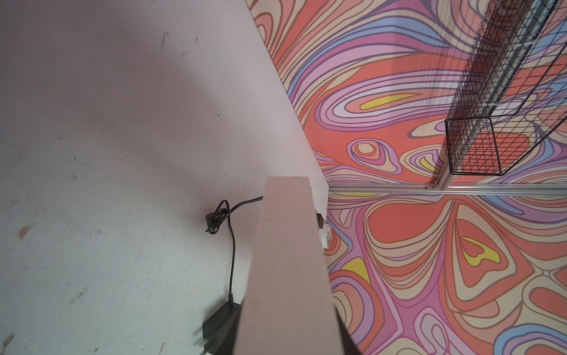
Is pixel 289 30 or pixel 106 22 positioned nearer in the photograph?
pixel 106 22

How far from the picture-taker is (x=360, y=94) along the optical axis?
54.2 cm

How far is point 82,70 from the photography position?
0.522 ft

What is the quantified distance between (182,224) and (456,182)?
969 mm

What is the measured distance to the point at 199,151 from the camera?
26.2cm

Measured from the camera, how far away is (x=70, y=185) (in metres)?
0.152

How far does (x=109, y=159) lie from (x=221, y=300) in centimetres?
22.8

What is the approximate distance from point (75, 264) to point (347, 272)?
0.838 m

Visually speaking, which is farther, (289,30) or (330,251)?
(330,251)

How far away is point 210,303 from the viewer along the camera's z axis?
273mm

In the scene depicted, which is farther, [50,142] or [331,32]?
[331,32]

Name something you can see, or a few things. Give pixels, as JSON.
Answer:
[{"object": "switch", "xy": [325, 235]}]

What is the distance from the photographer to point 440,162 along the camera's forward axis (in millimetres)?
716

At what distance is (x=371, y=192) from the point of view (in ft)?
3.034

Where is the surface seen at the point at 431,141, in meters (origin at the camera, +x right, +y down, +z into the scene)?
(0.475, -0.099, 0.645)

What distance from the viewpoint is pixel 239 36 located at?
13.60 inches

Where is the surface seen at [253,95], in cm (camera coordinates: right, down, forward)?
(-6.1, -14.1, 38.2)

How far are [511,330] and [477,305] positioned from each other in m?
0.081
